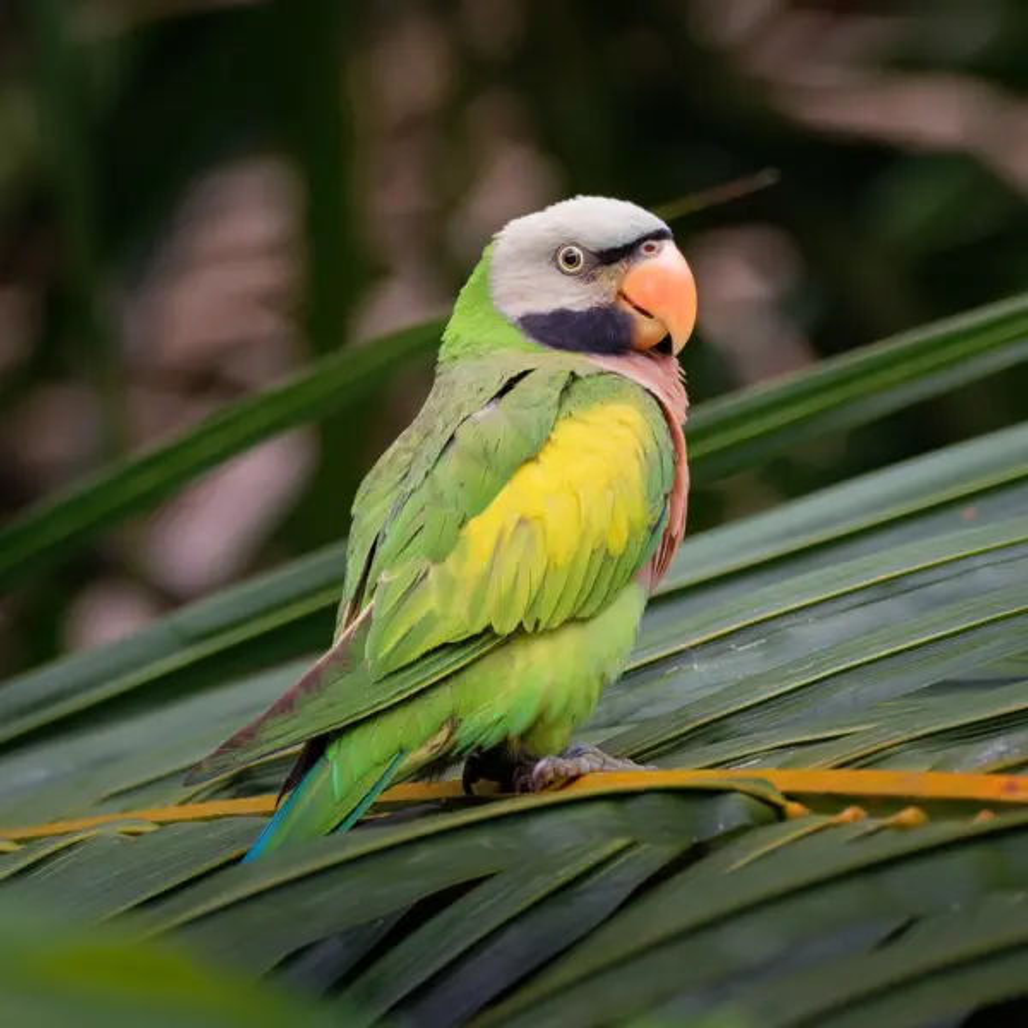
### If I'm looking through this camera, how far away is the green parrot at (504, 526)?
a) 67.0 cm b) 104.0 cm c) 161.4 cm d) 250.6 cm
a

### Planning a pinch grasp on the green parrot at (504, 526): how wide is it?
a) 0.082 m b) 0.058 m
a

